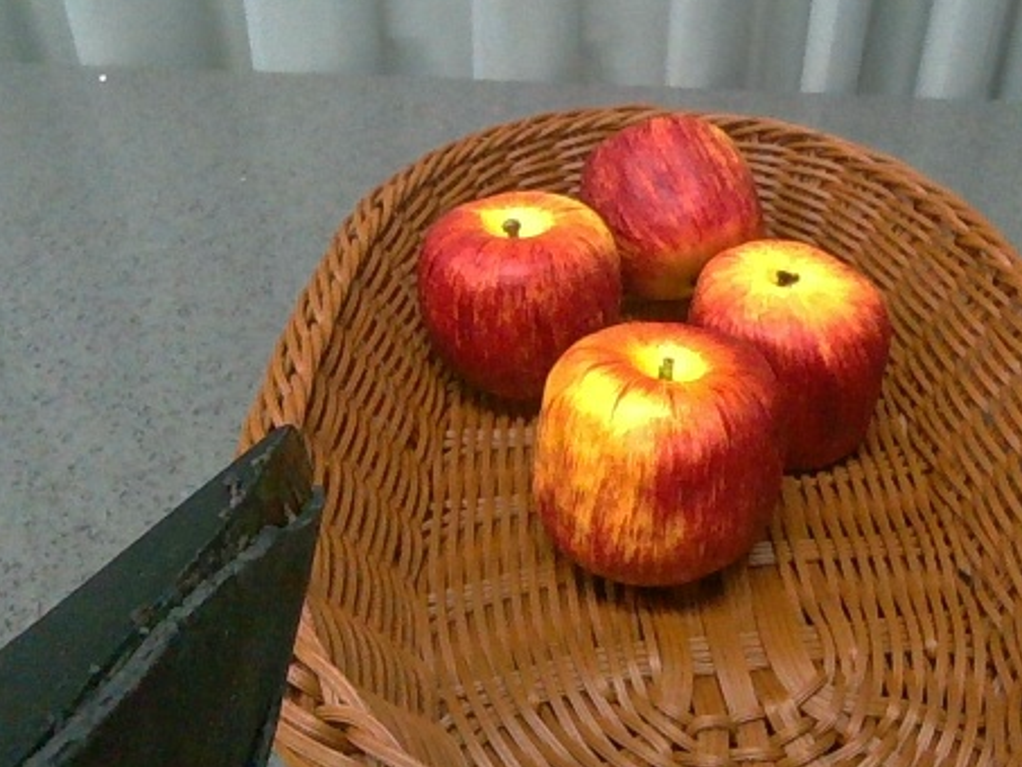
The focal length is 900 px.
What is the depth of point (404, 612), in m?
0.239
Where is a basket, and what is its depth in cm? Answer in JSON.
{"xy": [899, 632], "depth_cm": 24.4}
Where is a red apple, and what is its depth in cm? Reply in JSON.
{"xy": [517, 269], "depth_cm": 29.1}
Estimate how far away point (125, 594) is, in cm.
7.1
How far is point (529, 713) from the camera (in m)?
0.221
